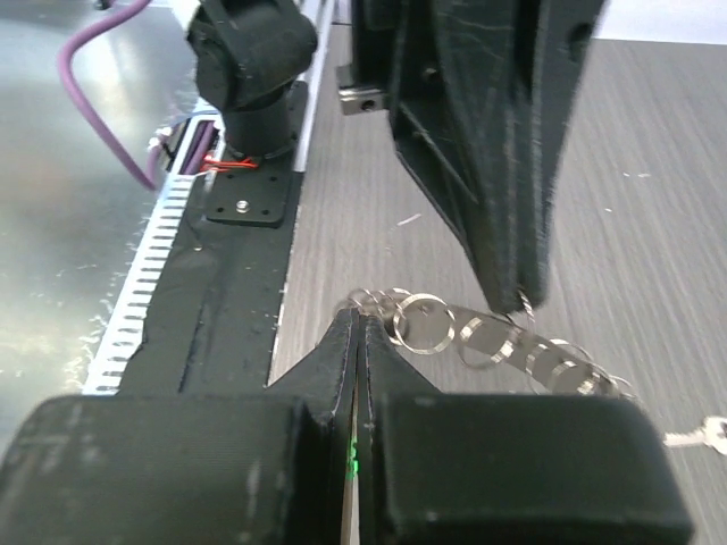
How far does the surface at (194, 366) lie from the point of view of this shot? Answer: 12.5 in
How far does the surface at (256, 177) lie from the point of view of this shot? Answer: 16.1 in
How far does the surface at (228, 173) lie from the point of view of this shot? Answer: 16.2 in
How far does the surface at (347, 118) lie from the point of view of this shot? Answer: 18.4 in
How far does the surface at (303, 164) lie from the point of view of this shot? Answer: 16.9 in
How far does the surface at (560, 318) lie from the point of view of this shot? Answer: 13.6 in
